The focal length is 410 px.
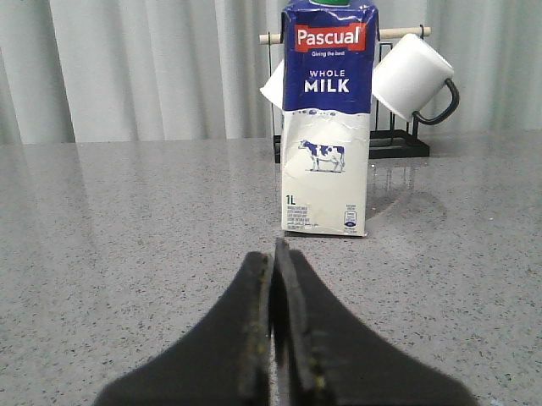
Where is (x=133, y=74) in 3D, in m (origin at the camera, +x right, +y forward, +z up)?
(-0.255, 0.770, 0.203)

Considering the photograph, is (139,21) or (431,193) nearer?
(431,193)

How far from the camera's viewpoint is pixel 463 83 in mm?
758

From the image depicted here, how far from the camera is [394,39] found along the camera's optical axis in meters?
0.607

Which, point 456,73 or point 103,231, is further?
point 456,73

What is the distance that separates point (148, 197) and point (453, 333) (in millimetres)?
365

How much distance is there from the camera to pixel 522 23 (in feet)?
2.383

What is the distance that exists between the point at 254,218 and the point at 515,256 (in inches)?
9.05

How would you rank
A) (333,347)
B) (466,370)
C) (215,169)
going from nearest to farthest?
(333,347), (466,370), (215,169)

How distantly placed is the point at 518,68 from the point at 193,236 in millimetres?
684

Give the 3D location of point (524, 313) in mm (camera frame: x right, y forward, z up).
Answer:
(158, 261, -81)

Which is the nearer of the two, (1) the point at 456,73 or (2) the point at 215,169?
(2) the point at 215,169

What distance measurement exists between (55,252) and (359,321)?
36.2 centimetres

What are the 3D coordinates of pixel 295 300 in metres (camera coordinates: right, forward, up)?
(0.005, 0.088, -0.025)

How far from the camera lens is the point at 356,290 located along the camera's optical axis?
0.962 ft

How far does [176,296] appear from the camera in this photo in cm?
29.7

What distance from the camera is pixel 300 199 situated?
0.361 m

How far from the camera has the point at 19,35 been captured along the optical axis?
73.8cm

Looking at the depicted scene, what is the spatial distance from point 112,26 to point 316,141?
1.849 feet

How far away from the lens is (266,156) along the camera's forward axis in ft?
2.143

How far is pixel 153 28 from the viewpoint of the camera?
72.4 centimetres

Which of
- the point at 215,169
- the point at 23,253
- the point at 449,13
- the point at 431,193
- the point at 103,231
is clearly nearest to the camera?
the point at 23,253

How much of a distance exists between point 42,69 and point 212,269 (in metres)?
0.635
